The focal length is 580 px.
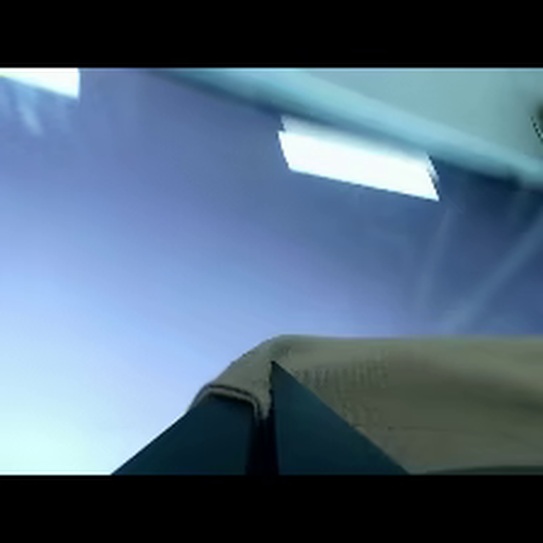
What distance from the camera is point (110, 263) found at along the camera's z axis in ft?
2.11

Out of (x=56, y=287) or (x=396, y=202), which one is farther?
(x=396, y=202)

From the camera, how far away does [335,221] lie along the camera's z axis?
820 millimetres

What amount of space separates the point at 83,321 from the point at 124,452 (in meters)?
0.14

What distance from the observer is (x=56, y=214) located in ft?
2.10

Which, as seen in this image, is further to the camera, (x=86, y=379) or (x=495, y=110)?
(x=495, y=110)

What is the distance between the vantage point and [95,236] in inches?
25.55

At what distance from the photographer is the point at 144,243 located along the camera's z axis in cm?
67.2

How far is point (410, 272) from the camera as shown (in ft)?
2.74

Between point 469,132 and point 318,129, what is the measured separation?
301mm

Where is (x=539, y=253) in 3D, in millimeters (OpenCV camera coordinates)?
(485, -47, 987)

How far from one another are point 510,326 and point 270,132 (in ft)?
1.50

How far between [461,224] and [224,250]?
1.429 feet

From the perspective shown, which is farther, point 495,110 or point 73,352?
point 495,110

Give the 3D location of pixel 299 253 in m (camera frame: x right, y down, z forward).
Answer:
(0.061, -0.036, 0.764)

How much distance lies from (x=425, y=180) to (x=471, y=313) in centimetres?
24.0

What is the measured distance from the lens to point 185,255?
2.260 feet

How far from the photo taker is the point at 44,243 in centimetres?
62.0

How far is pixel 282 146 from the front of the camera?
0.85 meters

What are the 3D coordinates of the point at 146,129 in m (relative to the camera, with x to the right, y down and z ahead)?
(-0.137, -0.195, 0.749)

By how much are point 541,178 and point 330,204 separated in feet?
1.60
